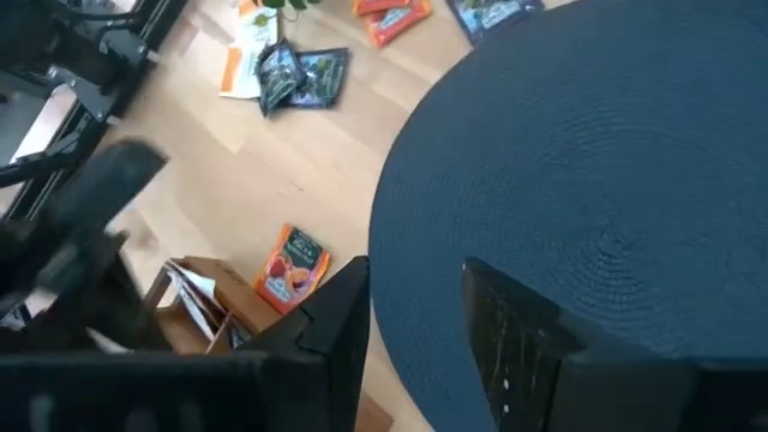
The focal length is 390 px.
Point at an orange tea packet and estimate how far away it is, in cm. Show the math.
Pixel: (292, 274)
Edges: (272, 304), (310, 238)
Size in the image = sqrt((310 - 272)**2 + (304 - 238)**2) = 76 px
Real size ~ 7.4 cm
Depth = focal length * real size / size in the image = 390 * 7.4 / 76 = 38.0 cm
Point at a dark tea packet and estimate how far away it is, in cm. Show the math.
Pixel: (324, 64)
Edges: (311, 107), (326, 49)
Size in the image = sqrt((326 - 311)**2 + (107 - 49)**2) = 60 px
Real size ~ 6.5 cm
Depth = focal length * real size / size in the image = 390 * 6.5 / 60 = 42.2 cm
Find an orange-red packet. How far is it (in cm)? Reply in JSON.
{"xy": [388, 23], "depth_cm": 38.1}
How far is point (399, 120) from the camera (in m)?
0.36
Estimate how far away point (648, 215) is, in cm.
26.2
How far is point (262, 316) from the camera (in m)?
0.34
